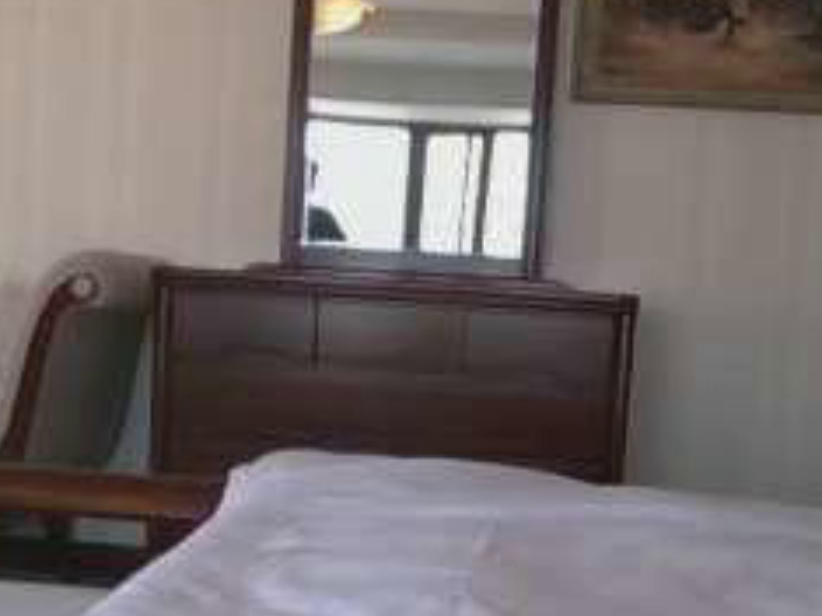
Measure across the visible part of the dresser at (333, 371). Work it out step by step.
Actual size ≈ 112.1 cm
Edges: (156, 369), (631, 377)
Apparent size = √((631 - 156)² + (377 - 369)²) = 475 px
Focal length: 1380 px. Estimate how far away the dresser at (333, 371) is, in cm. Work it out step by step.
Depth = focal length · actual size / apparent size = 1380 · 112.1 / 475 = 325.7 cm
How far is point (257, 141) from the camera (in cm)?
366.6
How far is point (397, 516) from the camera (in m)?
1.378
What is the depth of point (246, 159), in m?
3.675
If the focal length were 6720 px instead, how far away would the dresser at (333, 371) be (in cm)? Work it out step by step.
Depth = focal length · actual size / apparent size = 6720 · 112.1 / 475 = 1585.9 cm
